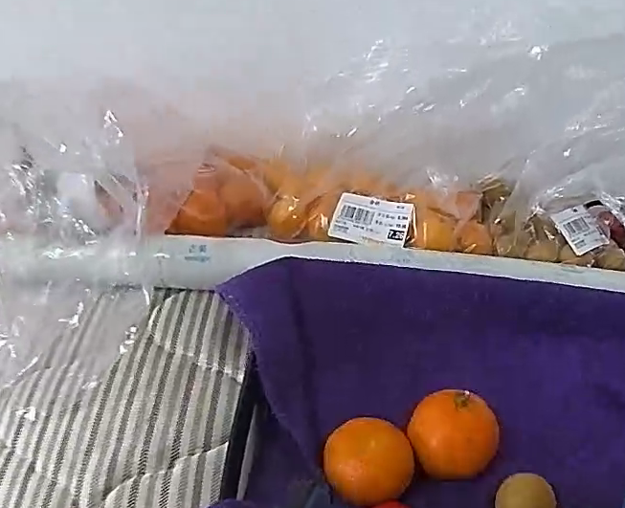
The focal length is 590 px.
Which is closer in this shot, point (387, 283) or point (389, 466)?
point (389, 466)

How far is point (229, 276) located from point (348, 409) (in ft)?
0.408

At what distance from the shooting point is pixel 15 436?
0.281m

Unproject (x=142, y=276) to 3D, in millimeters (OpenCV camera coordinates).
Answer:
(-110, 11, 367)

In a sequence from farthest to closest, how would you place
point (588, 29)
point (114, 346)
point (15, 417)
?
1. point (588, 29)
2. point (114, 346)
3. point (15, 417)

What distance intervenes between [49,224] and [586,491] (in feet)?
1.093

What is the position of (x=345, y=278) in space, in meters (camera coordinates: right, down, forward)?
(0.020, 0.015, 0.346)

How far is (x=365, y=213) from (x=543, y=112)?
165mm

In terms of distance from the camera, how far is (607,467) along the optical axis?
25.7 centimetres

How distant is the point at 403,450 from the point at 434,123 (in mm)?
281

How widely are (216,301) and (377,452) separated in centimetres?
17.7

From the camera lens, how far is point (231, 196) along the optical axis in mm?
450

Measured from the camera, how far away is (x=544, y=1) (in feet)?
1.405

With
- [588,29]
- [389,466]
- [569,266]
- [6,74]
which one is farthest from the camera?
[6,74]

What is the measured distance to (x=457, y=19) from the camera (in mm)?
440

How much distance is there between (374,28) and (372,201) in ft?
0.466

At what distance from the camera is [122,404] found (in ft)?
0.992

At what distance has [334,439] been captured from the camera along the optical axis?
0.247 meters

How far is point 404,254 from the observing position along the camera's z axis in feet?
1.238

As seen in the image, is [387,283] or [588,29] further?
[588,29]

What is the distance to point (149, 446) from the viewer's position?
11.00 inches

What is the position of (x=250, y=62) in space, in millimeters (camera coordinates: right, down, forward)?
(-56, -154, 460)
